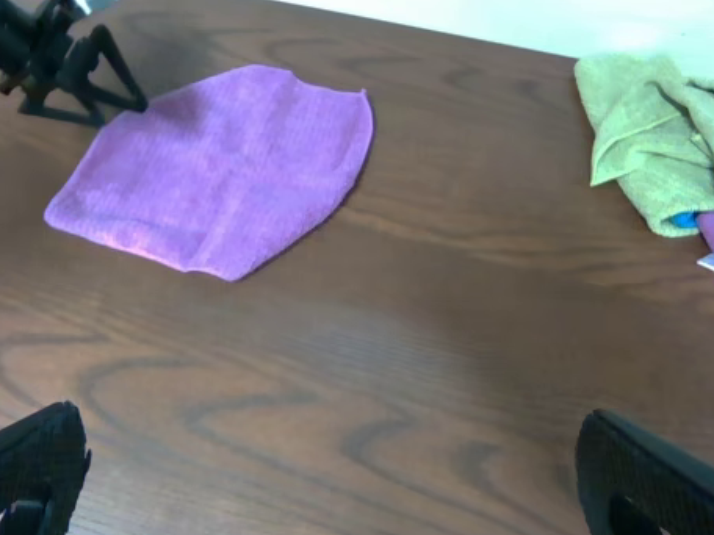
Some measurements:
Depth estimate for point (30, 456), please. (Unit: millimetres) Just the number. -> 76
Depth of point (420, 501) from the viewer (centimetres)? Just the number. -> 40
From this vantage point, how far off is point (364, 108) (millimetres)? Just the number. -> 600
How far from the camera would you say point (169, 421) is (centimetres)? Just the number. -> 41
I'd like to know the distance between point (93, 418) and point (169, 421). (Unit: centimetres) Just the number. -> 6
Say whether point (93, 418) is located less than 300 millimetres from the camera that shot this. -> No.
